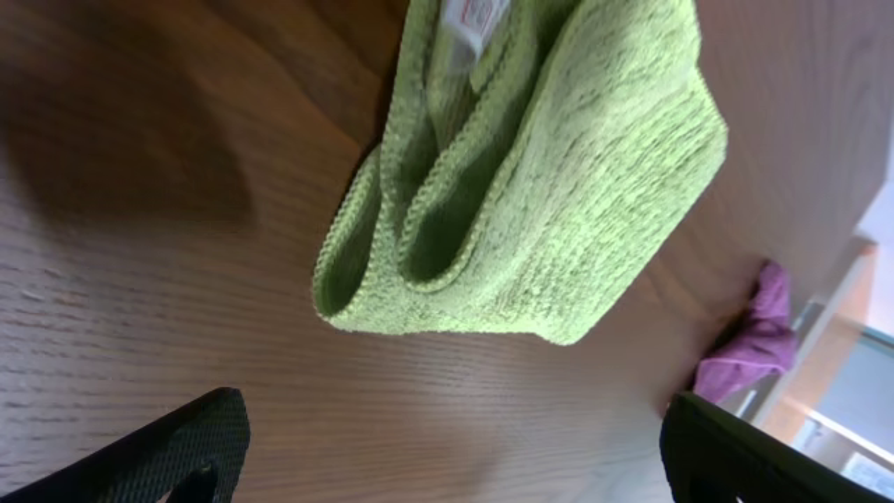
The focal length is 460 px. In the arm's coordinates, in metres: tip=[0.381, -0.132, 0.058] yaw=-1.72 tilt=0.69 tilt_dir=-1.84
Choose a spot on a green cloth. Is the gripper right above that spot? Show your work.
Green cloth: at (513, 186)
Where the gripper would land: (323, 290)
Error right in the image ≈ 0.044 m
Error up in the image ≈ 0.032 m
Image right, in the arm's axes = (cos(yaw), sin(yaw)) = (cos(-1.72), sin(-1.72)) = (-0.149, -0.989)
Image up, in the arm's axes = (-sin(yaw), cos(yaw)) = (0.989, -0.149)
Move = error right × image right + error up × image up = 0.044 × (-0.149, -0.989) + 0.032 × (0.989, -0.149) = (0.025, -0.048) m
New position = tip + move = (0.381, -0.132) + (0.025, -0.048) = (0.406, -0.180) m
Distance to move = √(0.025² + (-0.048)²) = 0.054 m
Lined up (within 0.02 m)? 0.054 ≥ 0.02, so no
